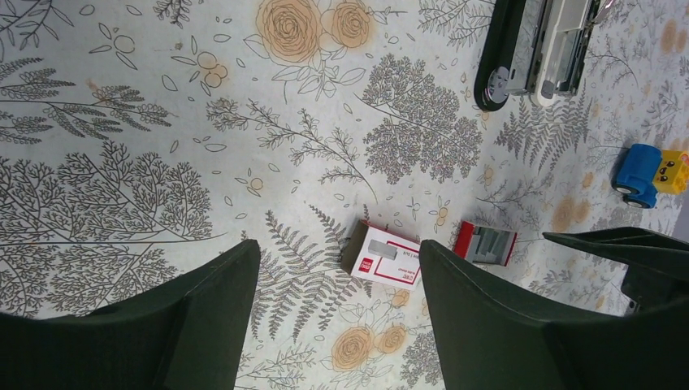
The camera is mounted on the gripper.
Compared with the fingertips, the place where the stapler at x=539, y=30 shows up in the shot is higher.
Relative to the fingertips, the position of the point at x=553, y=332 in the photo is lower.
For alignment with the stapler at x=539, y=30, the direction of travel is right.
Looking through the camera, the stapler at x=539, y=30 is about 26.0cm away.
